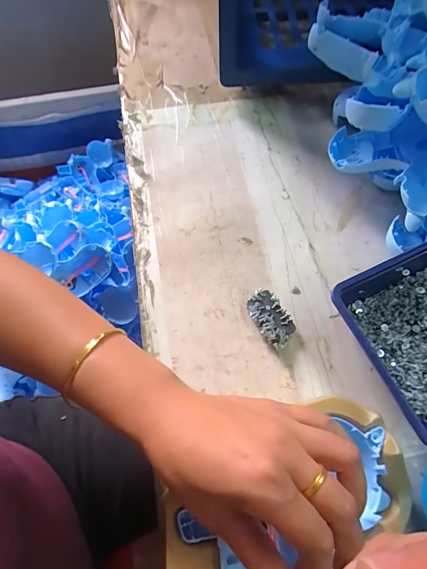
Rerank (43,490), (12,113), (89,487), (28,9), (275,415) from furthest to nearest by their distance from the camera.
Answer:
(12,113)
(28,9)
(89,487)
(43,490)
(275,415)

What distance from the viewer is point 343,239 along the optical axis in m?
0.398

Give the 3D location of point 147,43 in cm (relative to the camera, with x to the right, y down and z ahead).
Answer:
(-10.6, -38.9, 56.1)

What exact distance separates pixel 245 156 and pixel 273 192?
0.067 m

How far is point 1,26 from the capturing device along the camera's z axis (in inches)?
23.44

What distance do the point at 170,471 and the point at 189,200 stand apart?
0.302 metres

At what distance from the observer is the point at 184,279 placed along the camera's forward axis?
37.0 centimetres

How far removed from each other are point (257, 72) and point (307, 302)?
13.56 inches

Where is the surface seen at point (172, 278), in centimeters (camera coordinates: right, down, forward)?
(-4.4, -0.7, 37.2)

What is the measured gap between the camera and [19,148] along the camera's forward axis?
1008 millimetres

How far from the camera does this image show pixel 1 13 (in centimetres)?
55.1

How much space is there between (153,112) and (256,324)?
0.334m

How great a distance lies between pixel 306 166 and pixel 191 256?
0.652 ft

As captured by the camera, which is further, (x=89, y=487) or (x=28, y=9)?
(x=28, y=9)

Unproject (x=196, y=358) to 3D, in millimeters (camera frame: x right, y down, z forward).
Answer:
(-16, 71, 333)

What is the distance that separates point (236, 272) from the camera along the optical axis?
14.80 inches

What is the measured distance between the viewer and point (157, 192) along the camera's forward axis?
1.389 ft

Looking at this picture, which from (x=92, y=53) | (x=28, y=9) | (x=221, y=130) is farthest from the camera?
(x=92, y=53)

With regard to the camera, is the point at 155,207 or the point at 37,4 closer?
the point at 155,207

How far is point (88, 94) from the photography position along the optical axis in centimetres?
93.5

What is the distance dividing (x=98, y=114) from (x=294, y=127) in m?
0.725

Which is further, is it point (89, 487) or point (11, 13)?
point (11, 13)

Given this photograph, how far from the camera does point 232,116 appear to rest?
19.18 inches
